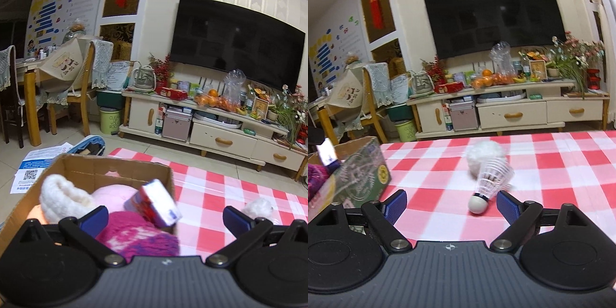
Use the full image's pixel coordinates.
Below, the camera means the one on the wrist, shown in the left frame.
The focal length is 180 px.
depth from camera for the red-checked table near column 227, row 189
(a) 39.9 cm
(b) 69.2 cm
(a)

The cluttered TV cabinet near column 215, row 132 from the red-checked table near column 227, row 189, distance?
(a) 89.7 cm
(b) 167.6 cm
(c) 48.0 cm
(a)

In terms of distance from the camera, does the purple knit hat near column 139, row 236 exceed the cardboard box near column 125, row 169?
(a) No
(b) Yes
(a)

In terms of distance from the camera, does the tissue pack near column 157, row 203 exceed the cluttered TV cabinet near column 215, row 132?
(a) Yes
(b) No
(b)

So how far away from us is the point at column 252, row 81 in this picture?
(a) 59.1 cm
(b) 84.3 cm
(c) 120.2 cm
(c)

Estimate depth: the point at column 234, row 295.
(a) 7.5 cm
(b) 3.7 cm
(b)

